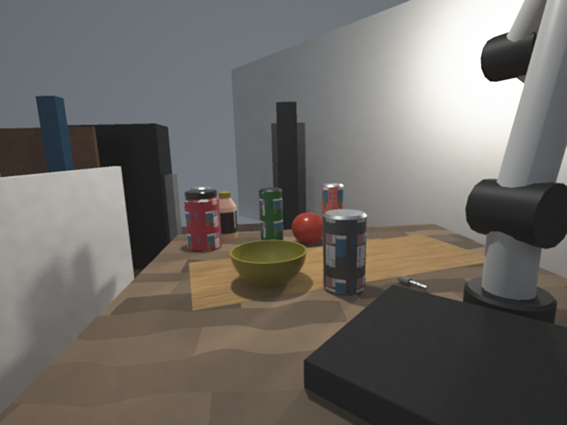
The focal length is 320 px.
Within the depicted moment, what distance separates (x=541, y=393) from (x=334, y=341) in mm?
164

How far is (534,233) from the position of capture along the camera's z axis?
0.347 meters

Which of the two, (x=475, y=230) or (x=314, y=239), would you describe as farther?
(x=314, y=239)

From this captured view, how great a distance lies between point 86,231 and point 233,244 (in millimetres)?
313

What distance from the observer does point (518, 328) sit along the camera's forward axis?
33.5cm

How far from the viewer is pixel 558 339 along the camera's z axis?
12.35 inches

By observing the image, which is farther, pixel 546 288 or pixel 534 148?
pixel 546 288

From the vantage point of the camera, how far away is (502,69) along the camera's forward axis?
0.522m

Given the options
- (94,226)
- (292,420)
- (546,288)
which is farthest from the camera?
(94,226)

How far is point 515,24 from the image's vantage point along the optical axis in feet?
1.593

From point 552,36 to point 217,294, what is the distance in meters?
0.540

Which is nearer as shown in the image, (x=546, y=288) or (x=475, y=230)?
(x=475, y=230)

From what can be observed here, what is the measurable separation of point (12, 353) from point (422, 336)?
556 mm

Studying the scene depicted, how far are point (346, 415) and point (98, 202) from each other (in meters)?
0.688

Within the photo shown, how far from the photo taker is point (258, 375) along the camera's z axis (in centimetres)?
31.9

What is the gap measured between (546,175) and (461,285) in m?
0.218

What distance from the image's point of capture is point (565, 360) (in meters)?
0.284

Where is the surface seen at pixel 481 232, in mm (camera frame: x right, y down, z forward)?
(258, 26, 419)

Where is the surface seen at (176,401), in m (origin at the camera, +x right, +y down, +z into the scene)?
(-0.095, 0.169, 0.288)

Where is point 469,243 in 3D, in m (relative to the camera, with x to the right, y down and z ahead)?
(0.424, 0.070, 0.734)

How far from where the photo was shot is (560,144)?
0.360 m

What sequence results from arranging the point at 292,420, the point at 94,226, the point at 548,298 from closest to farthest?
the point at 292,420, the point at 548,298, the point at 94,226

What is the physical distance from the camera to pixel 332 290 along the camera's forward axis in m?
0.490
